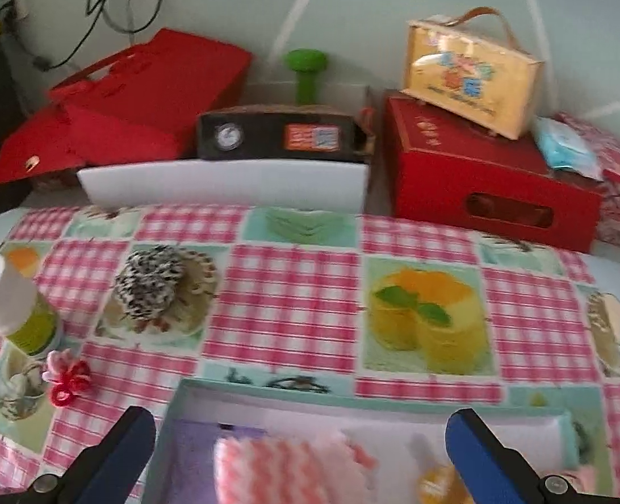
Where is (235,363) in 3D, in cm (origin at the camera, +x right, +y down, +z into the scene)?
(-5.7, 8.5, 25.3)

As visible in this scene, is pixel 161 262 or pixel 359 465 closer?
pixel 359 465

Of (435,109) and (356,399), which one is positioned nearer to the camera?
(356,399)

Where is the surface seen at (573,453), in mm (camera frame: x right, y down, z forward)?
(192, 131, 163)

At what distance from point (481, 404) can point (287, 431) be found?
0.487 feet

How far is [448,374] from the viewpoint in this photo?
24.3 cm

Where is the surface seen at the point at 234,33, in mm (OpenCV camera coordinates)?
(-131, -410, 545)

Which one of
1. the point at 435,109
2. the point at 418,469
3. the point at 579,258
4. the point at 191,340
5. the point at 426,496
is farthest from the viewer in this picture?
the point at 435,109

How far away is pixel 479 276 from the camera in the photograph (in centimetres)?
31.0

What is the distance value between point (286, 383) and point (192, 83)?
42.1cm

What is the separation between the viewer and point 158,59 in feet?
1.51

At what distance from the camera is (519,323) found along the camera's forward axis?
275 mm

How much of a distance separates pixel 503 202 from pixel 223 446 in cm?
43.2

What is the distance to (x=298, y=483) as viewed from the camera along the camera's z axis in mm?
160

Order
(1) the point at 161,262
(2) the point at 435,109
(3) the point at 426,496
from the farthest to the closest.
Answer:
(2) the point at 435,109 → (1) the point at 161,262 → (3) the point at 426,496

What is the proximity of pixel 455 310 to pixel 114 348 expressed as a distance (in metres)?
0.30

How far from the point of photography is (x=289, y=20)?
523 millimetres

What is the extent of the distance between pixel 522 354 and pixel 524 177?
0.839ft

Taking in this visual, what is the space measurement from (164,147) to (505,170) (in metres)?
0.43

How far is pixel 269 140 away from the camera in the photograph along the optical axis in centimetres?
38.2

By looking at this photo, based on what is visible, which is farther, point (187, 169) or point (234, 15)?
point (234, 15)

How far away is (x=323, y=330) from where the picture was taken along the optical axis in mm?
274

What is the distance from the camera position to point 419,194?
1.379ft
